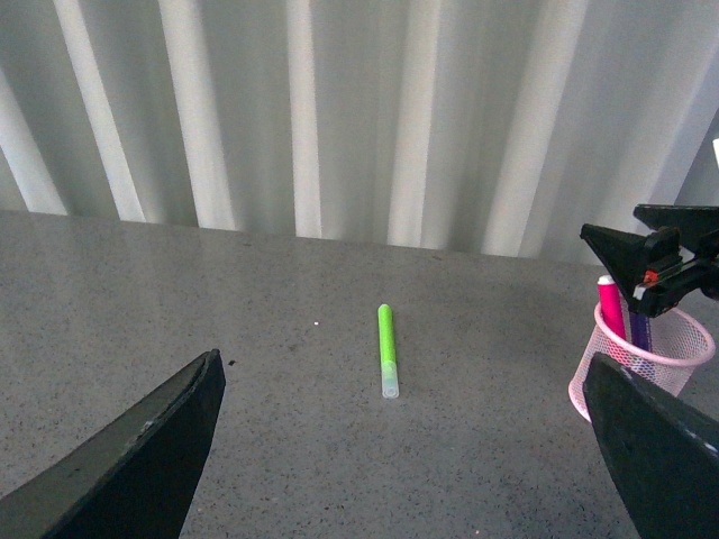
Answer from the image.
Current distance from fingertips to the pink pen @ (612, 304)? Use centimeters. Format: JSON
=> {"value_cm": 33.8}
